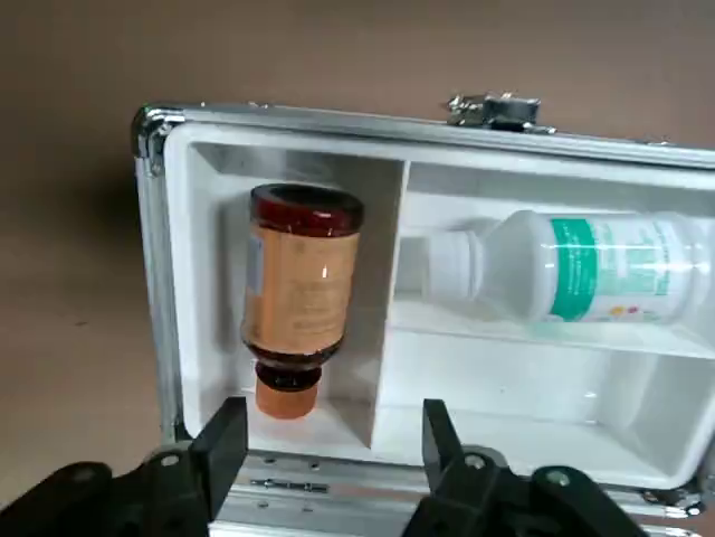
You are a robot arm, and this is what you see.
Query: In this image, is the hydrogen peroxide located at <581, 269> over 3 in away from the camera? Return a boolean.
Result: True
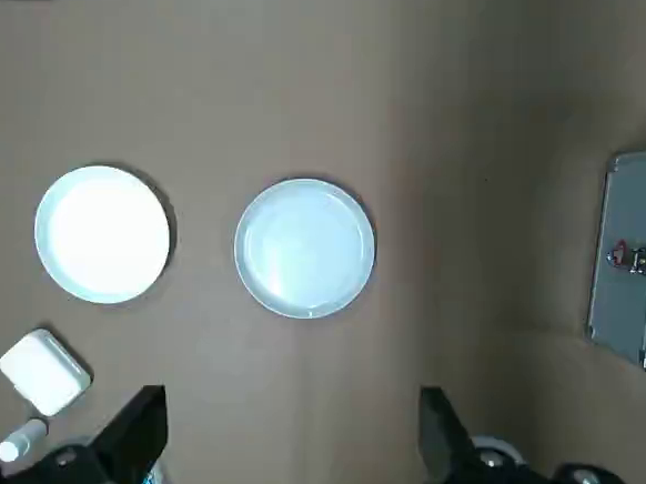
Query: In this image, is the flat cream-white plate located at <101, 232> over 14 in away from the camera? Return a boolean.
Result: True
